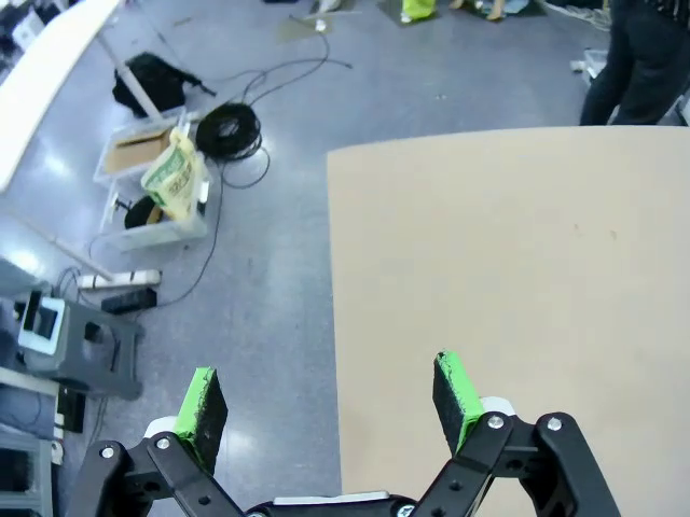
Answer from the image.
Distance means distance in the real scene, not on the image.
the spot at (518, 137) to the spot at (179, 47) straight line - 270.6cm
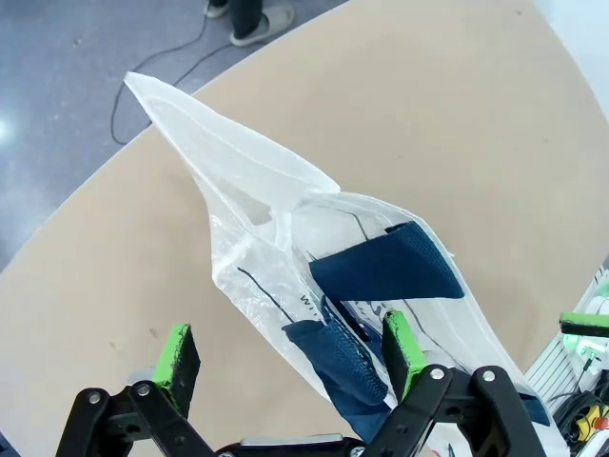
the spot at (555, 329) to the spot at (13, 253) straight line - 175.2cm
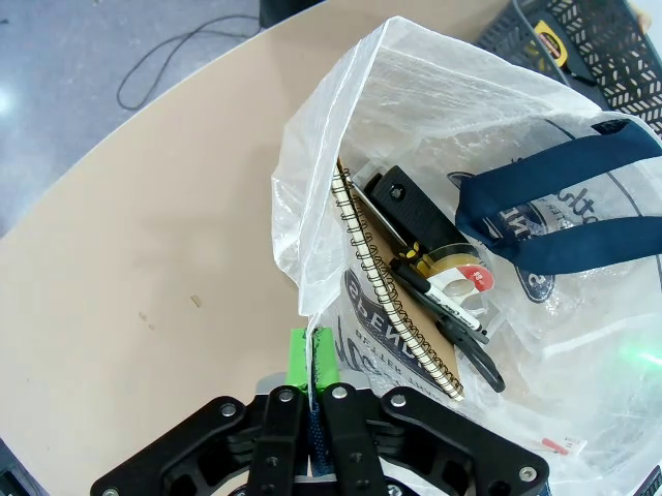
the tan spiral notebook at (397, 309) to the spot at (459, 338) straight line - 11.7cm
